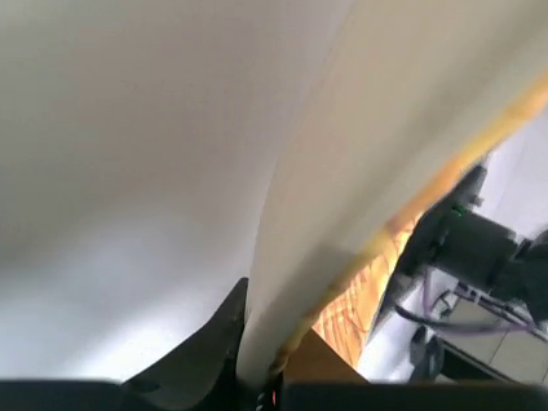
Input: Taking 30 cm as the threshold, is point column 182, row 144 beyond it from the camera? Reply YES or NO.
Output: NO
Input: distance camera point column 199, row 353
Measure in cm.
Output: 8.8
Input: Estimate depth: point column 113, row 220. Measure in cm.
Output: 15.0
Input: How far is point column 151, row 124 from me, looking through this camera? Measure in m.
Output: 0.146
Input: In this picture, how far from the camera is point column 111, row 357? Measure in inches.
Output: 7.0
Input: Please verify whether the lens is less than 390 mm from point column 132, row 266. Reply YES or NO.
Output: YES
